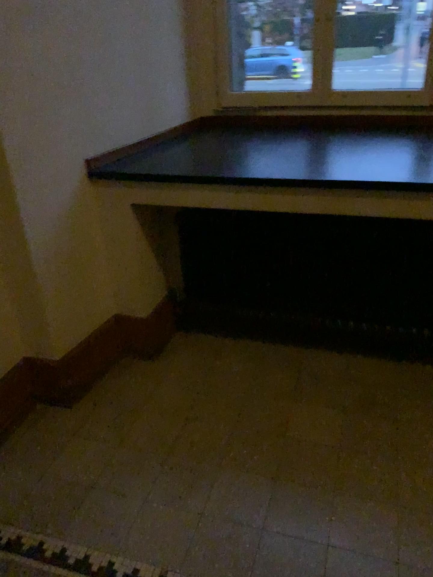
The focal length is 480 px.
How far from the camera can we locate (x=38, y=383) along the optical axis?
2.03 metres

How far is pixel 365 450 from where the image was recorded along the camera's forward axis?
1754mm

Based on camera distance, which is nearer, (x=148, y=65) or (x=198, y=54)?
(x=148, y=65)

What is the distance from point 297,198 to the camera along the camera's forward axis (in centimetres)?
176

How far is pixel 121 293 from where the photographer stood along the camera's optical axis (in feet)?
7.31

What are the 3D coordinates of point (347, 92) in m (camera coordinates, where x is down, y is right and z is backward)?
(-0.97, 0.67, -2.46)

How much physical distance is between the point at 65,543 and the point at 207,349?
1096mm

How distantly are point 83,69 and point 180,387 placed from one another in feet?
4.46

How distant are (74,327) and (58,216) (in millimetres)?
488

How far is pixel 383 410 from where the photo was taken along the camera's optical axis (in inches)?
76.1

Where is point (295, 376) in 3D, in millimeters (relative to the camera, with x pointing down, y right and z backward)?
(421, 357, -2152)

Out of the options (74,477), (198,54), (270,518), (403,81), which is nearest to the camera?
(270,518)

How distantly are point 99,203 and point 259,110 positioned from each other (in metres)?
1.13

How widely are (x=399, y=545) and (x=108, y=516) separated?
0.90 meters

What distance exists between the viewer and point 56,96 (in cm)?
175

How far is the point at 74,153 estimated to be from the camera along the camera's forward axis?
1.89 metres

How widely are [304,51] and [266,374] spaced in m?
1.62

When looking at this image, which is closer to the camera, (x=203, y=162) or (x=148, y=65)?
(x=148, y=65)

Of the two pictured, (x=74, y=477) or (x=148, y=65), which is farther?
(x=148, y=65)

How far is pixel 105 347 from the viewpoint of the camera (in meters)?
2.22

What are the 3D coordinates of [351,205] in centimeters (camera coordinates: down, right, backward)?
(-27, 49, -172)

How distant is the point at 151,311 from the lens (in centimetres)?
231

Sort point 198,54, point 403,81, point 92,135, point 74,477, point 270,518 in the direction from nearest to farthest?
point 270,518 → point 74,477 → point 92,135 → point 403,81 → point 198,54
